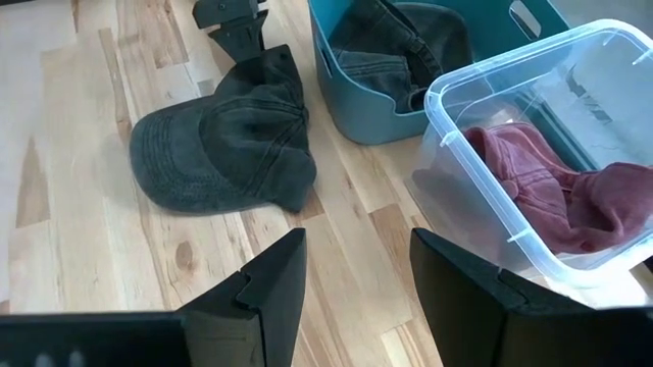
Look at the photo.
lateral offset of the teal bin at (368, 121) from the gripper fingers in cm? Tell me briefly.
For the teal bin: 2.7cm right.

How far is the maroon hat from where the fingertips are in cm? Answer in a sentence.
That's about 24.8cm.

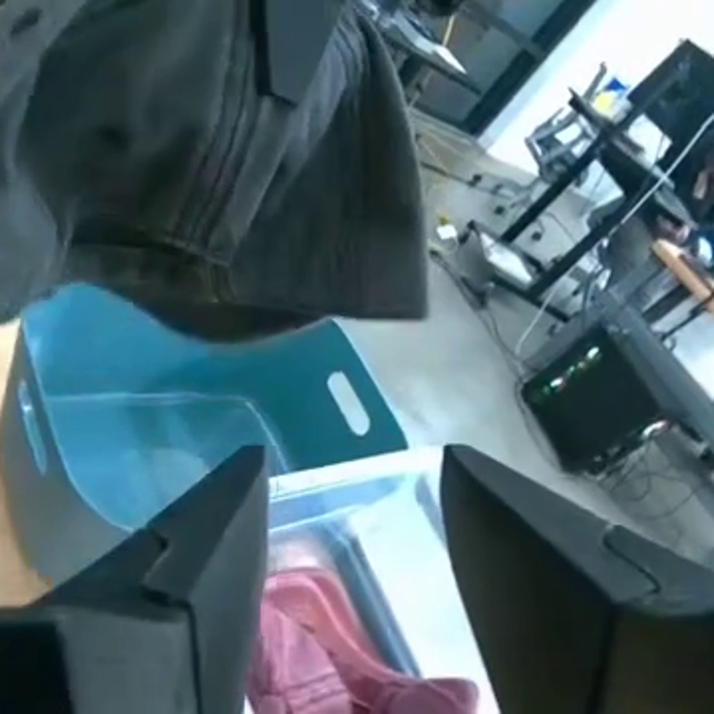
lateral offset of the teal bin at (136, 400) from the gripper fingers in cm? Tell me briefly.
For the teal bin: 15.0cm left.

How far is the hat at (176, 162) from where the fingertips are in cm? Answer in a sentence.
That's about 12.2cm.

